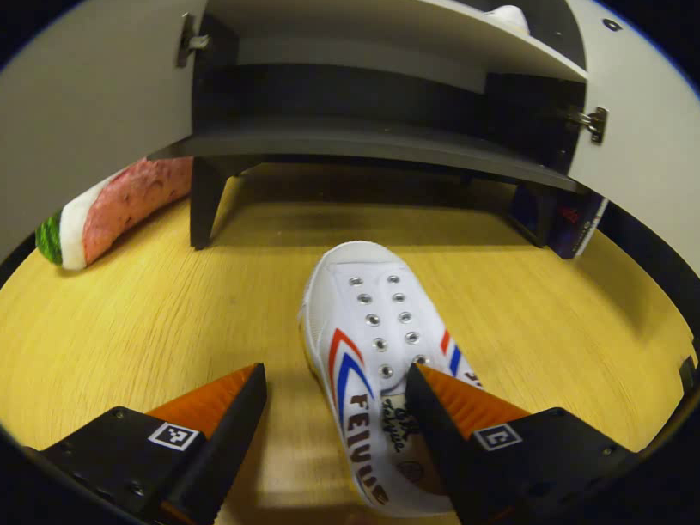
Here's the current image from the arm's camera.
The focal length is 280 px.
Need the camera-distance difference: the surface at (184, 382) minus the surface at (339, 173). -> -31.7 cm.
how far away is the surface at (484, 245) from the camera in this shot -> 31.6 cm.
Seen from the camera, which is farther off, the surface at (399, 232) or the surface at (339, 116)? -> The surface at (339, 116).
